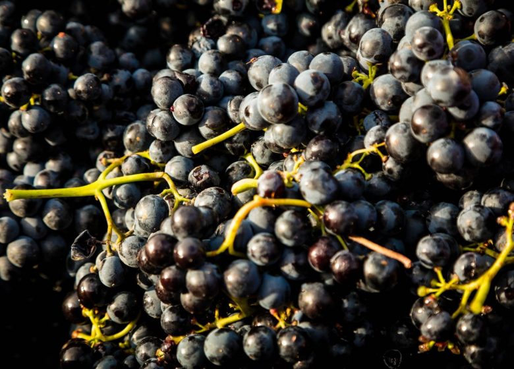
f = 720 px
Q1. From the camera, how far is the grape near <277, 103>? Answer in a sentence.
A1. The distance between the lens and the grape near <277, 103> is 0.238 m.

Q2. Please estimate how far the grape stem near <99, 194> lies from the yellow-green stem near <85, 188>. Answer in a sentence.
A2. The actual distance between the grape stem near <99, 194> and the yellow-green stem near <85, 188> is close to 0.005 m.

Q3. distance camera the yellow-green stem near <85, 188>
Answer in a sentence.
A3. In this image, the depth of the yellow-green stem near <85, 188> is roughly 0.273 m.

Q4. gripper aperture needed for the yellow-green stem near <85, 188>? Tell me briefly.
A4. The yellow-green stem near <85, 188> has a width of 0.004 m.

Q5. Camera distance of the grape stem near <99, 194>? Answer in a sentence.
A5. By my estimate, the grape stem near <99, 194> is 0.273 m from the camera.

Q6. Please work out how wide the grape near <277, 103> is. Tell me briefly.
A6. The true width of the grape near <277, 103> is 0.014 m.

